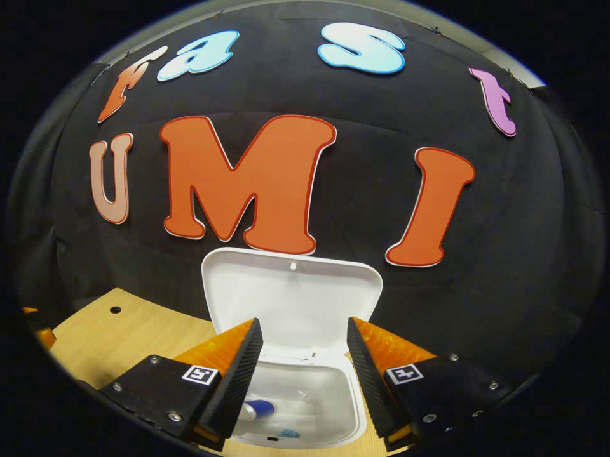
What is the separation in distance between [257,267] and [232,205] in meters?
0.220

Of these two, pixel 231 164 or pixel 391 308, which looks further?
pixel 391 308

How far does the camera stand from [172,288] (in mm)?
485

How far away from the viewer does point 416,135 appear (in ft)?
0.938

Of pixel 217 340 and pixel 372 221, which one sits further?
pixel 372 221

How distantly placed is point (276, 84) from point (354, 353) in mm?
412

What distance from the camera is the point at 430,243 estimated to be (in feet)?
1.215

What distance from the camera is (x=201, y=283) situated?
1.483 feet

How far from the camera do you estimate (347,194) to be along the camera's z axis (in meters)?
0.341

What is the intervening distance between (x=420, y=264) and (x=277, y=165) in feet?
1.227

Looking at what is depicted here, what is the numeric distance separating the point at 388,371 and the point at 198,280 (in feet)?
1.640

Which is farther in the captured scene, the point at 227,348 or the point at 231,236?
the point at 231,236

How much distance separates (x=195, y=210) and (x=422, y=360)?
42.0 centimetres

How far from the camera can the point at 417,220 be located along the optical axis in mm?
352

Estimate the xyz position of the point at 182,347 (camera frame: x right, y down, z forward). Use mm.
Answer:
(-370, 403, 426)

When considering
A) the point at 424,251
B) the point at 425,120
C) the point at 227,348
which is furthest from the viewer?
the point at 424,251

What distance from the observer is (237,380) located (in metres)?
0.068

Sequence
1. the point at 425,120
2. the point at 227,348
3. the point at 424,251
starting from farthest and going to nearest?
the point at 424,251
the point at 425,120
the point at 227,348

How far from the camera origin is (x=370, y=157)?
0.311 m

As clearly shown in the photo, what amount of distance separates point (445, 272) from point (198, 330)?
2.450ft

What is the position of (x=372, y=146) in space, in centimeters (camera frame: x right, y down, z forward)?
(11.2, -15.7, 30.3)

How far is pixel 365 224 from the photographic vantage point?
36.3cm

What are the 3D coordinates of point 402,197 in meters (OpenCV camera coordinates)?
(0.177, -0.064, 0.337)
